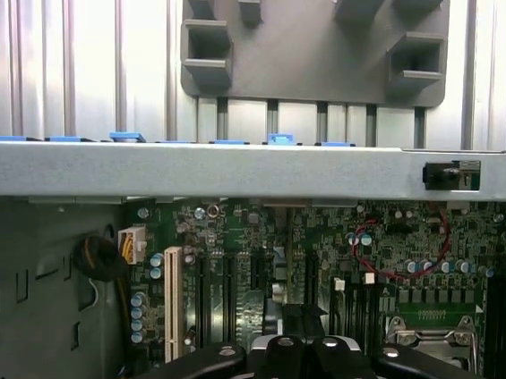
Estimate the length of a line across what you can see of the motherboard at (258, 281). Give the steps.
True size ≈ 27.4 cm
Opposite edges: (130, 278), (486, 288)
Size in the image = √((486 - 130)² + (288 - 278)²) = 356 px
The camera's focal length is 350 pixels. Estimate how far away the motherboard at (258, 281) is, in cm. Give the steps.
Depth = focal length · true size / size in the image = 350 · 27.4 / 356 = 26.9 cm
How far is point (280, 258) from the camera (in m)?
0.265
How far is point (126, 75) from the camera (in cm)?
27.4
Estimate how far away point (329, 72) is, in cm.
27.7
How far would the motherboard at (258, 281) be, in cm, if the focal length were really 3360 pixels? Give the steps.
Depth = focal length · true size / size in the image = 3360 · 27.4 / 356 = 258.6 cm
